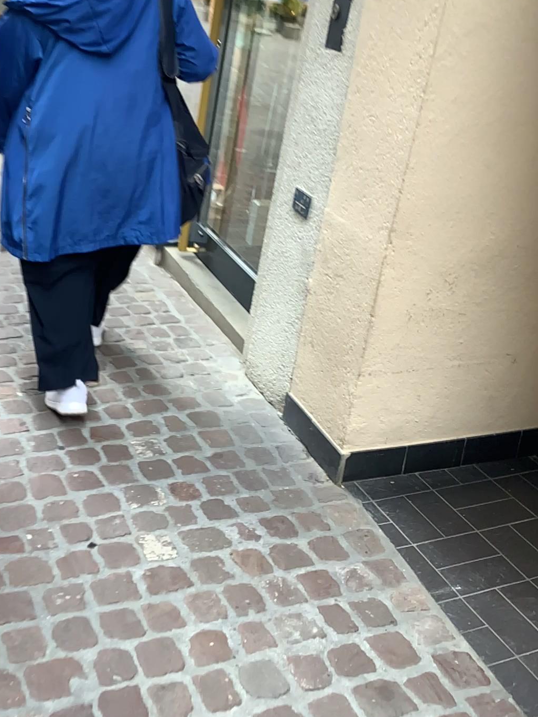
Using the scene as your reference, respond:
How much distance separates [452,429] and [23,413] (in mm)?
1300

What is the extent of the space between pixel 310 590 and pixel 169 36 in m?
1.56

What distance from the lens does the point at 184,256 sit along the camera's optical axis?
399cm

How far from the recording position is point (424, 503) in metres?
2.39

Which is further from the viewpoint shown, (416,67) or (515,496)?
(515,496)

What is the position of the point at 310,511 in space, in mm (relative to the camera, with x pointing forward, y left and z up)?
(2294, -110, -409)

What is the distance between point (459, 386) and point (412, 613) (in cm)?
76

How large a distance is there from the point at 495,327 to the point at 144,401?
1.12 meters

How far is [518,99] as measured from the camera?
2.09m

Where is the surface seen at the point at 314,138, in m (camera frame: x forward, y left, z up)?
(2.51, -0.14, 0.67)

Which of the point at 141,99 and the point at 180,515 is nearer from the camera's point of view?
the point at 180,515

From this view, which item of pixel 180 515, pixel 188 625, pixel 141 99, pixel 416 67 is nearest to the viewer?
pixel 188 625

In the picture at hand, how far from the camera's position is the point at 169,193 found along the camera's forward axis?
2.55m

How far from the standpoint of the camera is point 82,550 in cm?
201

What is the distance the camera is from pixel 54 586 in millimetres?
1886

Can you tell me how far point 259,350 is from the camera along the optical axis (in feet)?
9.29

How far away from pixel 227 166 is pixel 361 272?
1.66 m

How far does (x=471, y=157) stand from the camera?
212 cm

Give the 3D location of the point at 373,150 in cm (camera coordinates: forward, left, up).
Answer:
(225, -28, 56)

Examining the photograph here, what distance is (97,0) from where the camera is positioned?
7.37 ft

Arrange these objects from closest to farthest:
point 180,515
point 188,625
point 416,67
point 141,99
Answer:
point 188,625, point 416,67, point 180,515, point 141,99

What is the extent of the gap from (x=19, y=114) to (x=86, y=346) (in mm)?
724
